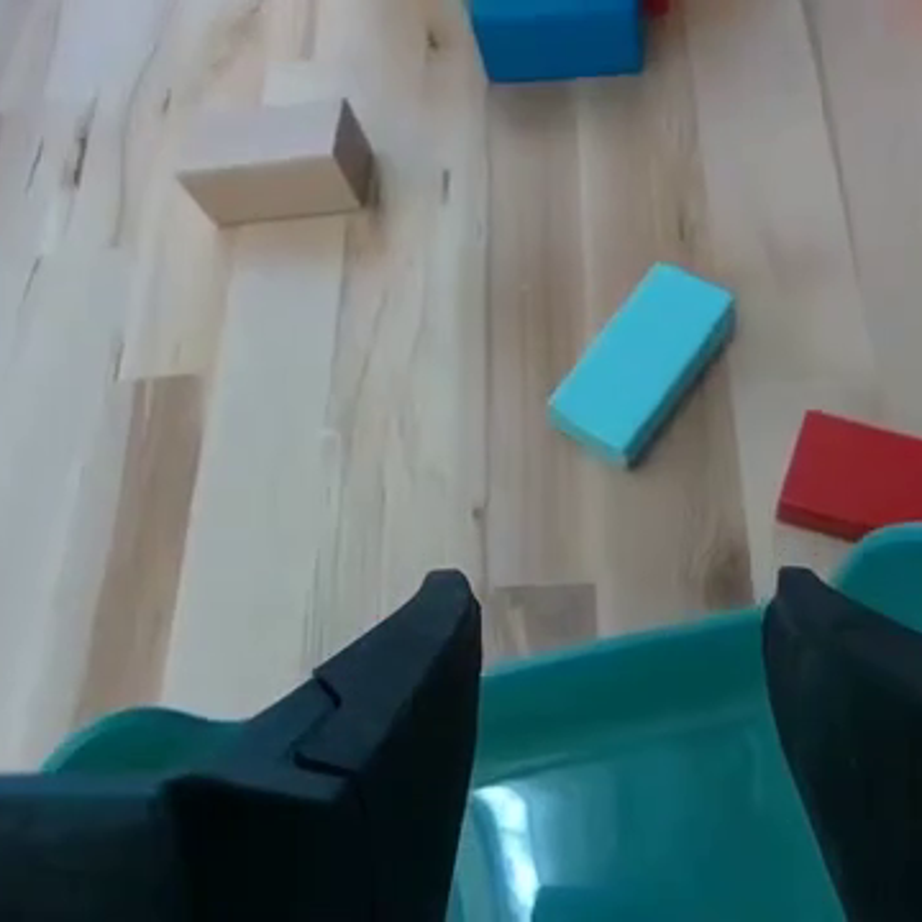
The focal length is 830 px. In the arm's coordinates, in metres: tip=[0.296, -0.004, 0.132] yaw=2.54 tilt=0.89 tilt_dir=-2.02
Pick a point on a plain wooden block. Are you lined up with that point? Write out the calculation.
Plain wooden block: at (275, 157)
Where the gripper would land if it went straight down: (672, 773)
Gap right in the image ~ -0.116 m
Gap up in the image ~ 0.199 m
Image right, in the arm's axes = (cos(yaw), sin(yaw)) = (cos(2.54), sin(2.54)) = (-0.824, 0.566)
Image up, in the arm's axes = (-sin(yaw), cos(yaw)) = (-0.566, -0.824)
Move = gap right * image right + gap up * image up = -0.116 * (-0.824, 0.566) + 0.199 * (-0.566, -0.824) = (-0.017, -0.230) m
Target = tip + move = (0.296, -0.004) + (-0.017, -0.230) = (0.279, -0.234) m
Length of the move = sqrt((-0.017)**2 + (-0.230)**2) = 0.231 m
Lined up (within 0.02 m)? 0.231 >= 0.02, so no
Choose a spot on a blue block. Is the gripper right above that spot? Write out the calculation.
Blue block: at (664, 336)
Where the gripper would land if it went straight down: (672, 773)
Gap right in the image ~ 0.009 m
Gap up in the image ~ 0.120 m
Image right, in the arm's axes = (cos(yaw), sin(yaw)) = (cos(2.54), sin(2.54)) = (-0.824, 0.566)
Image up, in the arm's axes = (-sin(yaw), cos(yaw)) = (-0.566, -0.824)
Move = gap right * image right + gap up * image up = 0.009 * (-0.824, 0.566) + 0.120 * (-0.566, -0.824) = (-0.075, -0.094) m
Target = tip + move = (0.296, -0.004) + (-0.075, -0.094) = (0.221, -0.098) m
Length of the move = sqrt((-0.075)**2 + (-0.094)**2) = 0.120 m
Lined up (within 0.02 m)? 0.120 >= 0.02, so no
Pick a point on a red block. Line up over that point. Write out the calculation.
Red block: at (874, 477)
Where the gripper would land if it went straight down: (672, 773)
Gap right in the image ~ 0.060 m
Gap up in the image ~ 0.070 m
Image right, in the arm's axes = (cos(yaw), sin(yaw)) = (cos(2.54), sin(2.54)) = (-0.824, 0.566)
Image up, in the arm's axes = (-sin(yaw), cos(yaw)) = (-0.566, -0.824)
Move = gap right * image right + gap up * image up = 0.060 * (-0.824, 0.566) + 0.070 * (-0.566, -0.824) = (-0.089, -0.024) m
Target = tip + move = (0.296, -0.004) + (-0.089, -0.024) = (0.207, -0.028) m
Length of the move = sqrt((-0.089)**2 + (-0.024)**2) = 0.092 m
Lined up before the move (within 0.02 m)? 0.092 >= 0.02, so no
